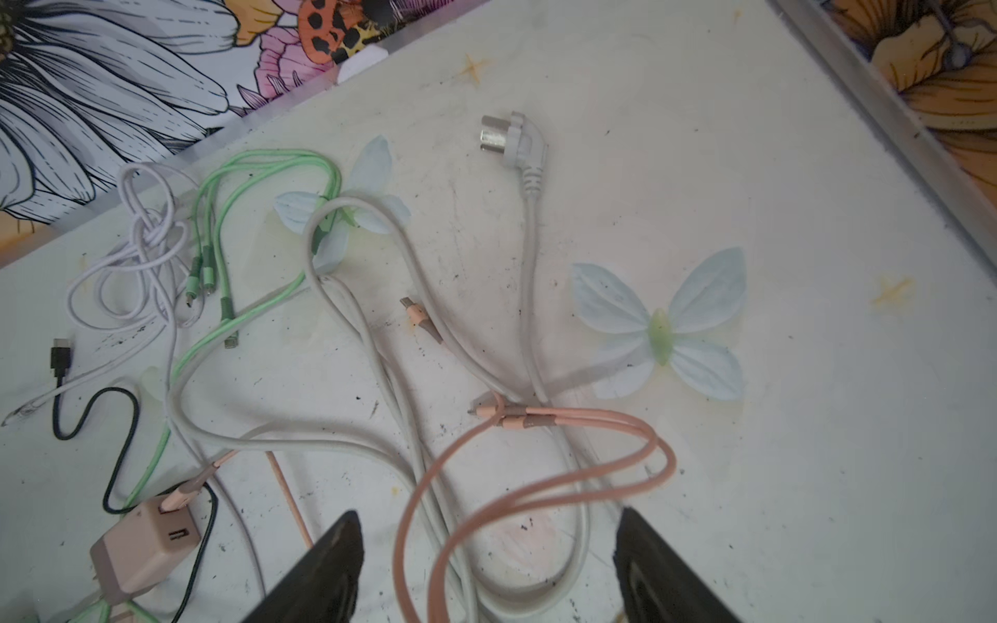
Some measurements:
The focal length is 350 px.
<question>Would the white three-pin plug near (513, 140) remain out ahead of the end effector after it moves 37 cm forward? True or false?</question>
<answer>False</answer>
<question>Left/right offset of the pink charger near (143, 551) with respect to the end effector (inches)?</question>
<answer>Left 8.4 in</answer>
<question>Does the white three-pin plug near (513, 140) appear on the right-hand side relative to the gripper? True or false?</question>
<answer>True</answer>
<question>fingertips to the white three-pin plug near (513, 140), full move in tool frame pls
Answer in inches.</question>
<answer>Right 0.7 in, then up 3.5 in, then forward 7.6 in</answer>
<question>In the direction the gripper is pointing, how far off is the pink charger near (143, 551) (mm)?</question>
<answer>77 mm</answer>
